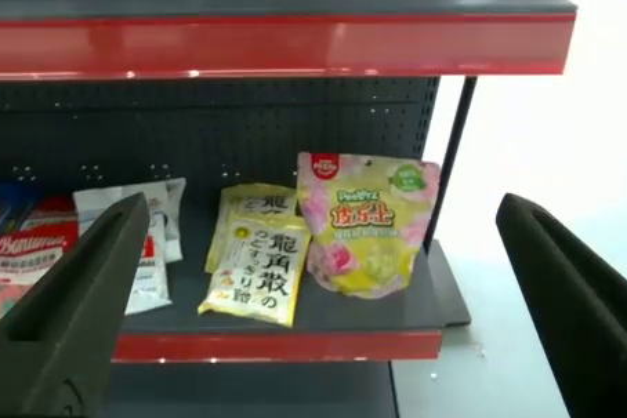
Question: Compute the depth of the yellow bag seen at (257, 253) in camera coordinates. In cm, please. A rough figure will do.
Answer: Somewhere near 67 cm.

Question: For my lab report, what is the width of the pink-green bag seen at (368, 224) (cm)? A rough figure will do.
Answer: 15 cm or so.

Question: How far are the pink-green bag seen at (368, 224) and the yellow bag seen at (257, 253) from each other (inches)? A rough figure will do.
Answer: Around 7 in, point to point.

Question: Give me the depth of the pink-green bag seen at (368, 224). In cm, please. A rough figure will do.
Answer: The depth is 57 cm.

